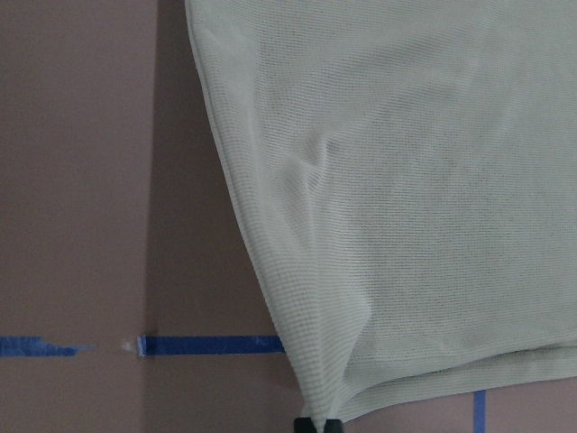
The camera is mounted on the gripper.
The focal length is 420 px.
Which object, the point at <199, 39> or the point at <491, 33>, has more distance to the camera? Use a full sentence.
Comparing how far the point at <199, 39> and the point at <491, 33> are from the camera, the farther is the point at <491, 33>.

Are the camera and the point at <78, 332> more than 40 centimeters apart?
No.

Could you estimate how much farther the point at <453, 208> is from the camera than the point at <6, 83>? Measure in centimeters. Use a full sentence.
Compared with the point at <6, 83>, the point at <453, 208> is farther from the lens by 7.1 centimeters.

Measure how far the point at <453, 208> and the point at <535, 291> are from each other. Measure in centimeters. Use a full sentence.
distance from the point at <453, 208> to the point at <535, 291> is roughly 9.1 centimeters

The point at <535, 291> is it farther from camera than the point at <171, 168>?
Yes.

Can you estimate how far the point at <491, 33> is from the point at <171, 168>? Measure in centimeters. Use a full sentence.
The point at <171, 168> and the point at <491, 33> sit about 25.3 centimeters from each other.

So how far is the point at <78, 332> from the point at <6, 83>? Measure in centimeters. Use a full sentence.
Measured in 3D, the distance from the point at <78, 332> to the point at <6, 83> is 13.4 centimeters.

